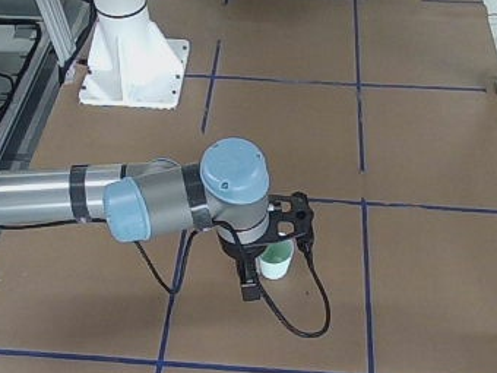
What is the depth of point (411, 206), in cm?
123.4
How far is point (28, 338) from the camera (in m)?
1.053
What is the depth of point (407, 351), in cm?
103.6
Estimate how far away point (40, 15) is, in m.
1.317
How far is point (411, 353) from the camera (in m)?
1.035
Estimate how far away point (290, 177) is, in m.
1.281
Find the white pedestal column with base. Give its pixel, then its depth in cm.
(133, 63), 138.3 cm
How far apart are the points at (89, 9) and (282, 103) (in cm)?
53.1
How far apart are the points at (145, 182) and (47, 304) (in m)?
0.596
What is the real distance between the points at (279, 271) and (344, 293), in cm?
14.0
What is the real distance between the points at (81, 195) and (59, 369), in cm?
44.9
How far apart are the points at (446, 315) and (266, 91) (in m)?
0.738
